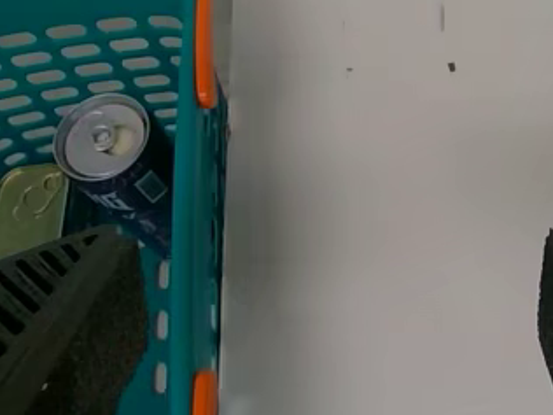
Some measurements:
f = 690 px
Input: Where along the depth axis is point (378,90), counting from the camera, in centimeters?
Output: 37.8
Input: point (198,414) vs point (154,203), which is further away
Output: point (154,203)
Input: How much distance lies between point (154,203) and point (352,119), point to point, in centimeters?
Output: 12.5
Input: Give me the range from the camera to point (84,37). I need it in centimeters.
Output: 46.1
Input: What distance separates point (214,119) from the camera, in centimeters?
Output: 36.1
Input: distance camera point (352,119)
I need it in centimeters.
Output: 37.5
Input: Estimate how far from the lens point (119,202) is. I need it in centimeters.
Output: 40.1
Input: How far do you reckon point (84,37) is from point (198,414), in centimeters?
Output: 28.6
